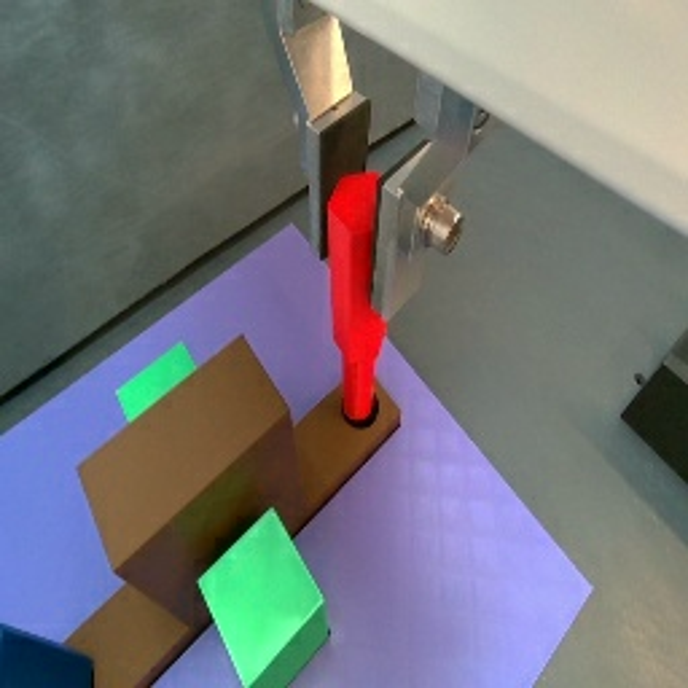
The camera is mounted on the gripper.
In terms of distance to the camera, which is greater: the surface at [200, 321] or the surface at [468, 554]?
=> The surface at [200, 321]
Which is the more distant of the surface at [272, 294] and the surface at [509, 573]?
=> The surface at [272, 294]
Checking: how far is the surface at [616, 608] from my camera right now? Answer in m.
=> About 0.229 meters
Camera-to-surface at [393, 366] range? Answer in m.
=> About 0.237 meters
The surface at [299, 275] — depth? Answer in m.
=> About 0.269 meters
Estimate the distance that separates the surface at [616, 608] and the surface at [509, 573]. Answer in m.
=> About 0.093 meters
